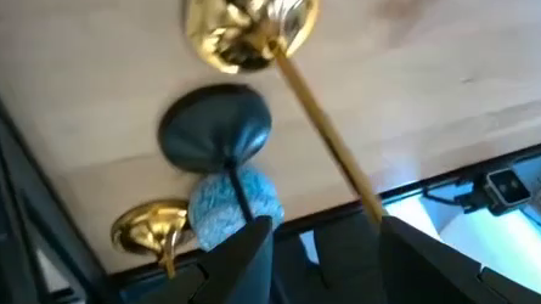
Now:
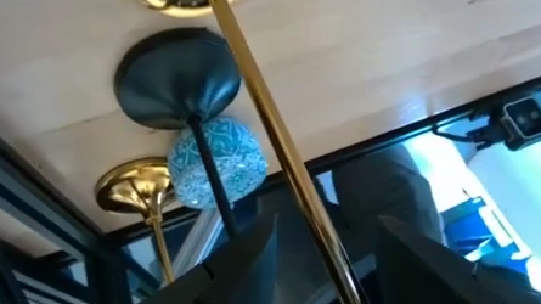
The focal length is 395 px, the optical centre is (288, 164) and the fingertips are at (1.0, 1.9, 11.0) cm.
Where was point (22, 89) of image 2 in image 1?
[76, 127]
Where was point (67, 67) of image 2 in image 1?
[122, 109]
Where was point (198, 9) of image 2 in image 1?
[252, 68]
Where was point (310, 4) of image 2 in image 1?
[335, 72]
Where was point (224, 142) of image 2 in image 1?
[248, 189]
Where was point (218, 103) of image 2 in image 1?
[248, 153]
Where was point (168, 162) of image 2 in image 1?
[190, 204]
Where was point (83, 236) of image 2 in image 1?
[92, 274]
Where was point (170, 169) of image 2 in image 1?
[193, 212]
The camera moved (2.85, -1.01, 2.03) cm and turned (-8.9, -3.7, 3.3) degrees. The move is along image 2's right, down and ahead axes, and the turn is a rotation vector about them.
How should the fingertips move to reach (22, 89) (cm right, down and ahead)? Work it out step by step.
In image 1: (76, 127)
Lens distortion: small
Without the rotation = (76, 127) rotated by (8.9, 3.7, -3.3) degrees = (100, 78)
Parallax in x = 100 - 22 = 78 px
Pixels from centre = 100 - 288 = -188 px
Depth = (focal length * move right - pixels from centre * move ahead) / parallax = (395 * 2.85 - (-188) * 2.03) / 78 = (1125.75 - (-381.64)) / 78 = 1507.39 / 78 = 19.3 cm
Right of the camera = (x - centre x) * depth / focal length = (22 - 288) * 19.3 / 395 = -13.0 cm
Down from the camera = (y - centre y) * depth / focal length = (89 - 164) * 19.3 / 395 = -3.7 cm
From the fingertips = (right, down, depth) - fingertips = (-13.0, -3.7, 19.3) - (1.0, 1.9, 11.0) = (-14.0, -5.6, 8.3) cm
Between the fingers? no
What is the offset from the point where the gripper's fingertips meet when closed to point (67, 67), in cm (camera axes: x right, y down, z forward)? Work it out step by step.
In image 1: (122, 109)
Lens distortion: small
Without the rotation = (122, 109) rotated by (8.9, 3.7, -3.3) degrees = (142, 56)
Parallax in x = 142 - 67 = 75 px
Pixels from centre = 142 - 288 = -146 px
Depth = (focal length * move right - pixels from centre * move ahead) / parallax = (395 * 2.85 - (-146) * 2.03) / 75 = (1125.75 - (-296.38)) / 75 = 1422.13 / 75 = 19.0 cm
Right of the camera = (x - centre x) * depth / focal length = (67 - 288) * 19.0 / 395 = -10.6 cm
Down from the camera = (y - centre y) * depth / focal length = (67 - 164) * 19.0 / 395 = -4.7 cm
From the fingertips = (right, down, depth) - fingertips = (-10.6, -4.7, 19.0) - (1.0, 1.9, 11.0) = (-11.6, -6.6, 8.0) cm
Between the fingers? no
